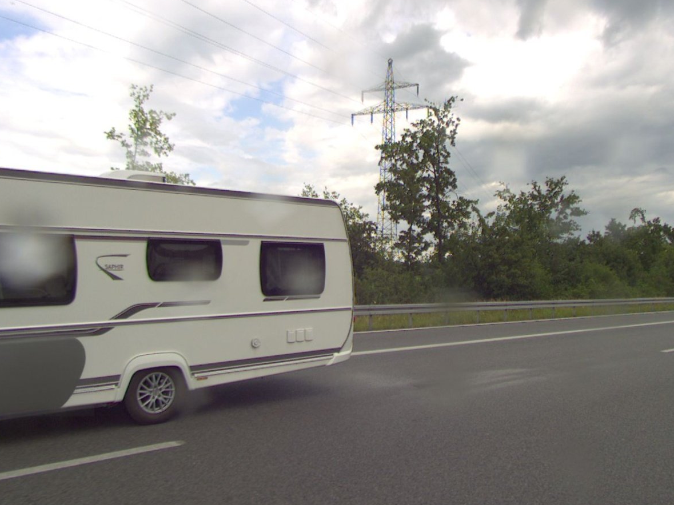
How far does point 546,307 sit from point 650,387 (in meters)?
23.8

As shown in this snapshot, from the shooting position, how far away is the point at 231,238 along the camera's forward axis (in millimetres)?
6568

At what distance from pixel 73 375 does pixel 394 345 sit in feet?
28.2

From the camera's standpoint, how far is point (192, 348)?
20.3 ft

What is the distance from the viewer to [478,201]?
3646 cm

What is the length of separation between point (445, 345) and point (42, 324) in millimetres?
9687

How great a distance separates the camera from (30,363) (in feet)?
16.9

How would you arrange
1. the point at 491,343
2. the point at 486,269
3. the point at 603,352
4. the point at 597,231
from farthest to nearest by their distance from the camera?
the point at 597,231 → the point at 486,269 → the point at 491,343 → the point at 603,352

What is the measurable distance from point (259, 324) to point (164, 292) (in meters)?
1.25

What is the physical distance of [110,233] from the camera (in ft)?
18.6

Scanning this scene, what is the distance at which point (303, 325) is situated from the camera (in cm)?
719

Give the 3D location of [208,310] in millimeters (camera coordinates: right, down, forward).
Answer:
(-1446, 626, 6332)

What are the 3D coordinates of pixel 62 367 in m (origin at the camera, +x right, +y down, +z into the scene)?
(-2.60, 1.05, 5.31)

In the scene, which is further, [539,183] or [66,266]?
[539,183]

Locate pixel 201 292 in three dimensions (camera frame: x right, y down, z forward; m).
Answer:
(-1.52, 0.44, 6.32)

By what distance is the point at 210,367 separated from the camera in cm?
633

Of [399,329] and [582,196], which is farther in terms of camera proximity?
[582,196]

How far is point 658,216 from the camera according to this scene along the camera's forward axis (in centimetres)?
6625

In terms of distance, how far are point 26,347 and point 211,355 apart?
6.11ft

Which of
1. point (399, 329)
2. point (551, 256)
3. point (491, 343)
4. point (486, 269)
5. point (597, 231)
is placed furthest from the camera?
point (597, 231)

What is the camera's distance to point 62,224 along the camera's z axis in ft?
17.7

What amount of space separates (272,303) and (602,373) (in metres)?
5.84

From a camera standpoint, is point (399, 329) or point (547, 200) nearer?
point (399, 329)
